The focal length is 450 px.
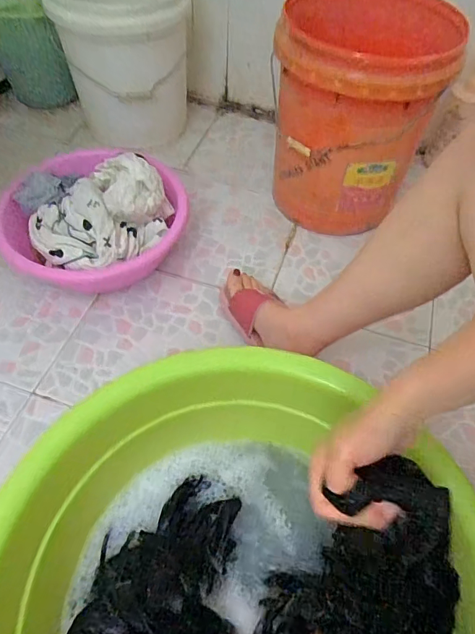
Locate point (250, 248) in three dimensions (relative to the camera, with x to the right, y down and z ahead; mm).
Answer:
(27, -135, 879)

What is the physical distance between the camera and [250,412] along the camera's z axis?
0.569 metres

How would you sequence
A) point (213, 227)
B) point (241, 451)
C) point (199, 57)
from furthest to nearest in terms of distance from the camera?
point (199, 57)
point (213, 227)
point (241, 451)

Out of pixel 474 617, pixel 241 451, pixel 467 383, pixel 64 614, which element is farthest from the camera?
pixel 241 451

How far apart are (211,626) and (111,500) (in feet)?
0.597

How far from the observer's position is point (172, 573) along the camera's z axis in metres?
0.509

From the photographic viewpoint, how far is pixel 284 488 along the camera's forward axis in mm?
588

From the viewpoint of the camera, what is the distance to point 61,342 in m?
0.740

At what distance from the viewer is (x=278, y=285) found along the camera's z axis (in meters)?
0.837

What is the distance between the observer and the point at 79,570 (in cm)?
52.4

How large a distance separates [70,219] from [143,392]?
0.378 m

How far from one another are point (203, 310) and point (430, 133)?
618mm

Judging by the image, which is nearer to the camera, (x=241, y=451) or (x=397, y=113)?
(x=241, y=451)

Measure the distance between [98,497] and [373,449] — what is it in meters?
0.363

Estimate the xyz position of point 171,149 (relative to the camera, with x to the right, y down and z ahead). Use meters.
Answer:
(-0.156, -0.394, 1.040)

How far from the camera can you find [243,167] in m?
0.992

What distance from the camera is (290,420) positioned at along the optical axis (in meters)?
0.570

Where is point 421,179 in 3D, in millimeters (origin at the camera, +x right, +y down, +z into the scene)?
(439, -329, 1043)

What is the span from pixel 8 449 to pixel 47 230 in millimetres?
343

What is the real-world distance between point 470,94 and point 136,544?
1.010 m

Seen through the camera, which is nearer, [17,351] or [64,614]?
[64,614]

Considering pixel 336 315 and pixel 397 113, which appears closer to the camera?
pixel 336 315

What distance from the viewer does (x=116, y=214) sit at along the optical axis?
751 mm
